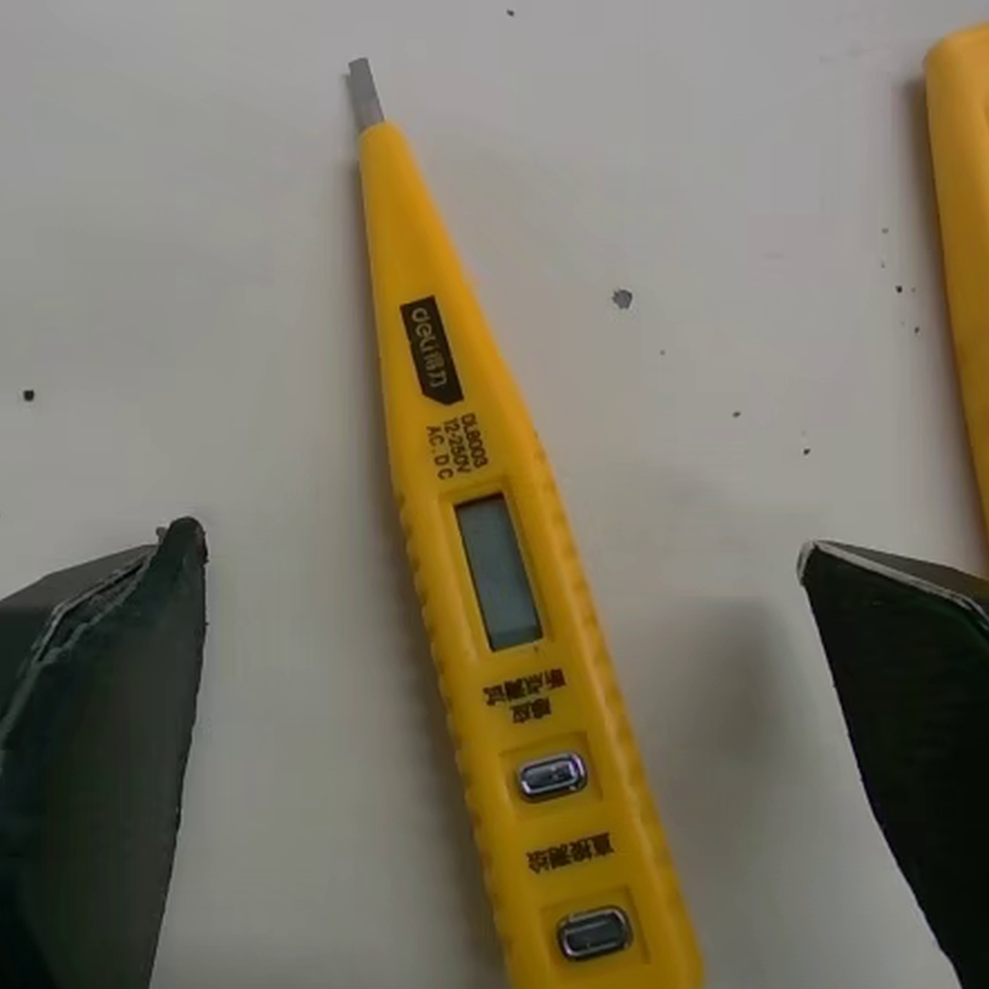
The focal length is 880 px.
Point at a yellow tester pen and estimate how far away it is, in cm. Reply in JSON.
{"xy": [592, 925], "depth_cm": 8.4}
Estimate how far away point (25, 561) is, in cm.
9.9
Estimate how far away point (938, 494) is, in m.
0.117
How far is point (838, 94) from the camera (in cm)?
13.8
